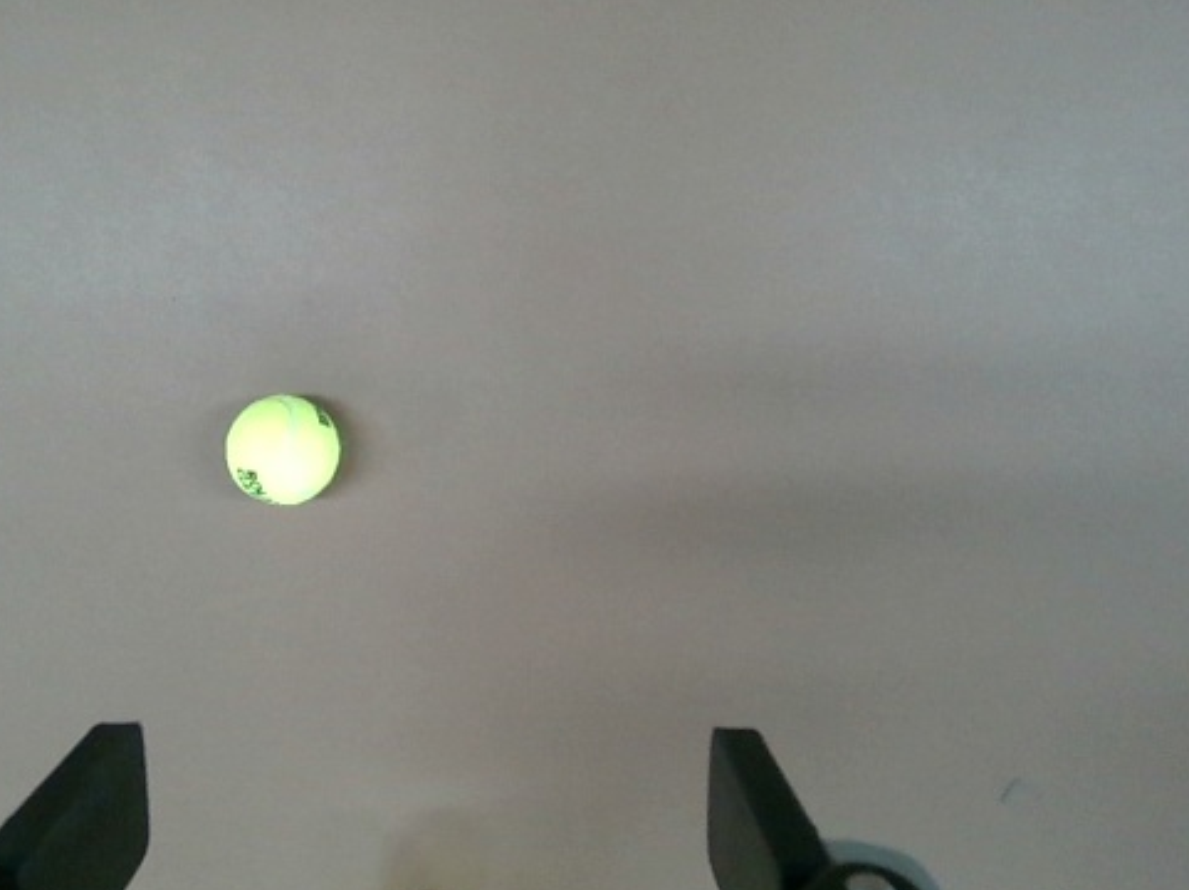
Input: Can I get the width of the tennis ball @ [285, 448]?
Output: 6.7 cm
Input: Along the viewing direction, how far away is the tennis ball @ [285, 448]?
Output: 58.1 cm
